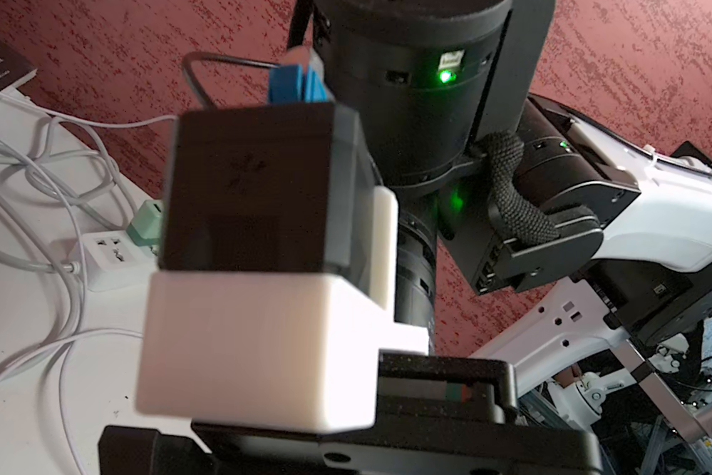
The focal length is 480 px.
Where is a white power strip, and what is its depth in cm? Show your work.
Position in the image: (120, 262)
Opposite edges: (108, 231), (121, 286)
Size in the image = √((121 − 108)² + (286 − 231)²) = 57 px
Actual size ≈ 5.8 cm
Distance = focal length × actual size / size in the image = 480 × 5.8 / 57 = 48.8 cm
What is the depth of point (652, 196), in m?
0.25
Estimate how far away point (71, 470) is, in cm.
37.1
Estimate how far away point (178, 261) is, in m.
0.08
